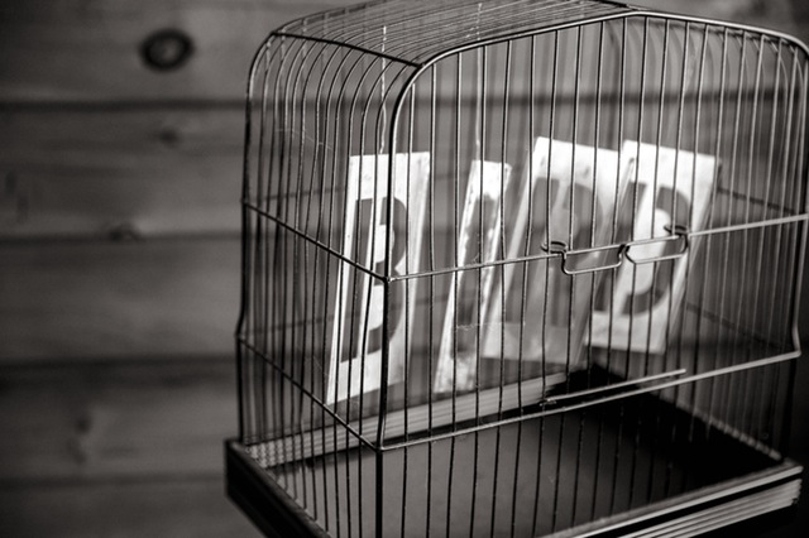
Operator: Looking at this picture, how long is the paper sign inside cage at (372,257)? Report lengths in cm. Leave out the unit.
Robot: 13.2
